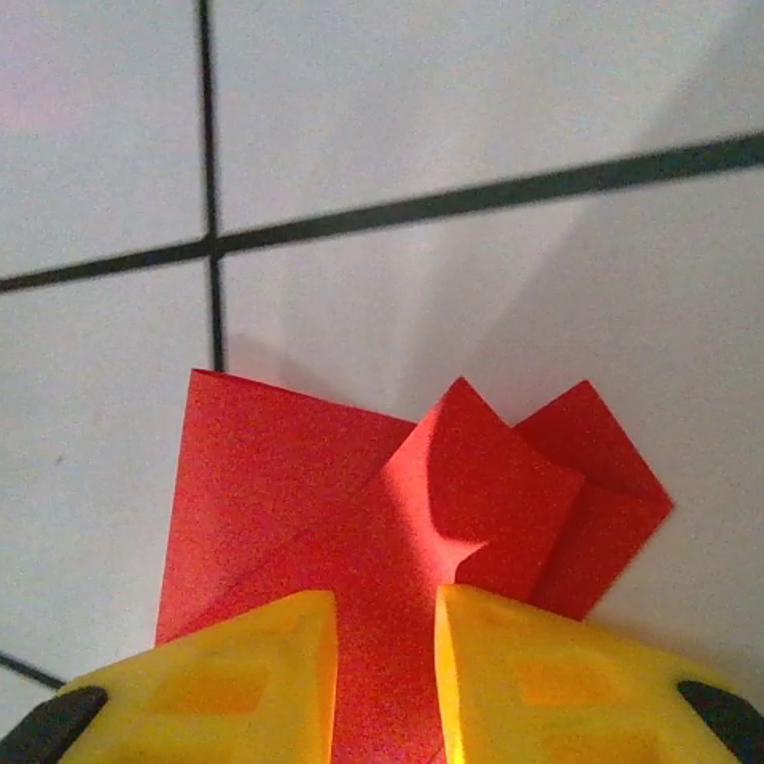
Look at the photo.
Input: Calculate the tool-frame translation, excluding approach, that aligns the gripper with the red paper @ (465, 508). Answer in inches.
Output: 0.4 inches to the right and 0.7 inches up
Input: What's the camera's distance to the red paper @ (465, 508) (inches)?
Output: 3.5 inches
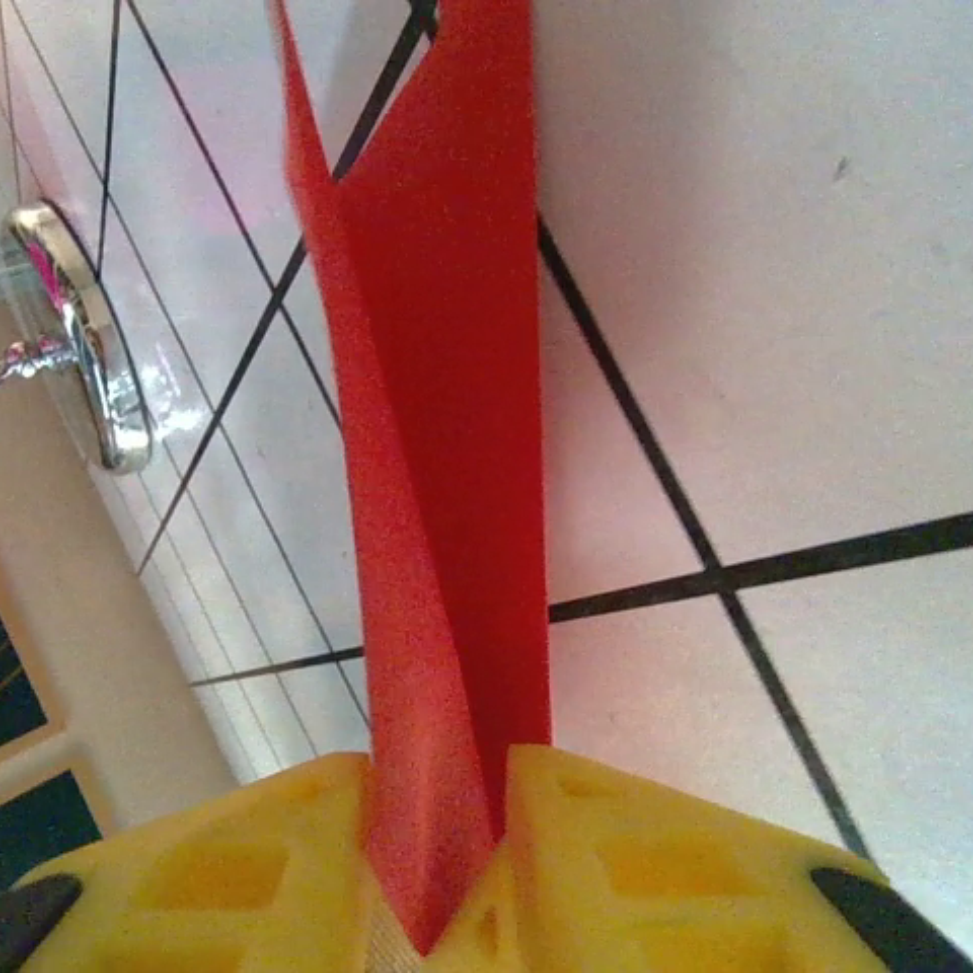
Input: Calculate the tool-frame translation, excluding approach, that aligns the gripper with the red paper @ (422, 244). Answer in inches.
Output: 0.1 inches to the left and 1.9 inches up
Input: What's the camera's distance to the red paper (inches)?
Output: 5.6 inches
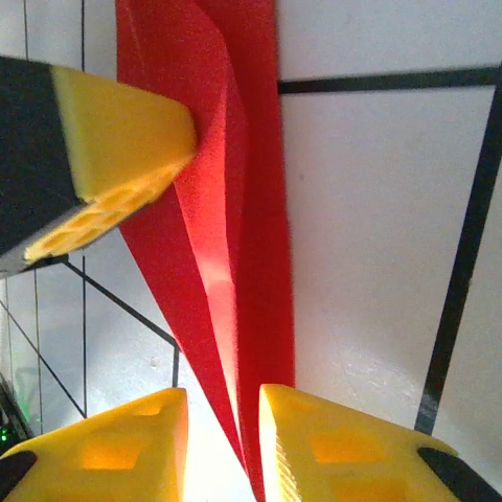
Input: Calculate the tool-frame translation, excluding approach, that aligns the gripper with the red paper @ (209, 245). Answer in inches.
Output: 0.1 inches to the left and 0.7 inches up
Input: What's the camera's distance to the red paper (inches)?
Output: 5.0 inches
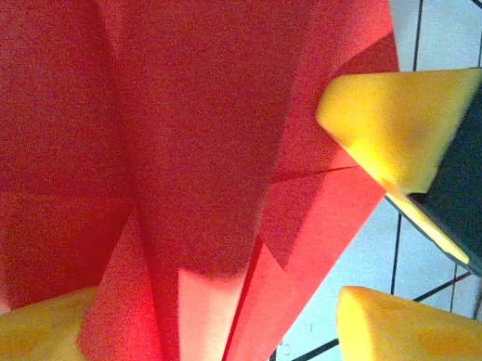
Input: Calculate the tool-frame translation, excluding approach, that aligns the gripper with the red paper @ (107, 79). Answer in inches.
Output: 1.2 inches to the left and 2.0 inches up
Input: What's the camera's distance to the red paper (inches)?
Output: 3.6 inches
